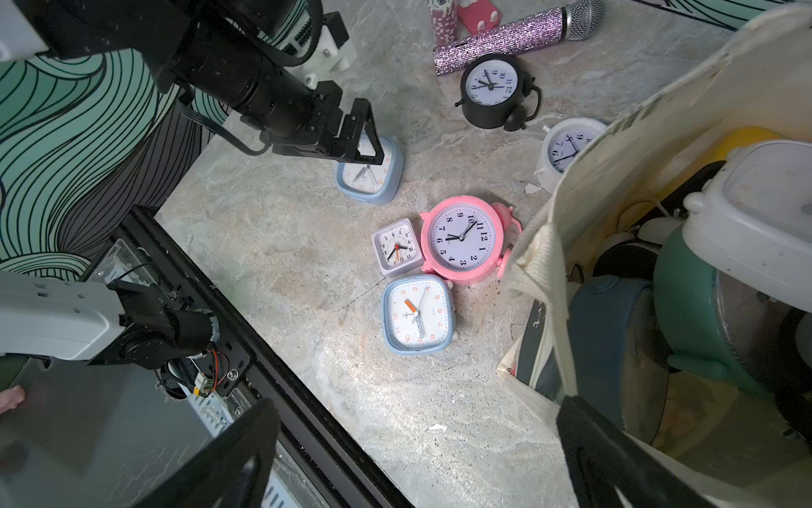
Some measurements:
**Does the end effector have to travel left to line up with the teal clock seen at (694, 316)?
(A) No
(B) Yes**
(A) No

**Does the end effector have to travel left to line up with the dark blue clock seen at (605, 335)?
(A) Yes
(B) No**
(B) No

**Quick check: fingertips to the dark blue clock seen at (605, 335), along the approach axis, how far?
(A) 9.4 cm
(B) 4.7 cm**
(A) 9.4 cm

**remaining gripper advance to the teal clock seen at (694, 316)?
(A) 78.5 cm
(B) 19.4 cm
(C) 9.6 cm
(D) 39.0 cm**
(C) 9.6 cm

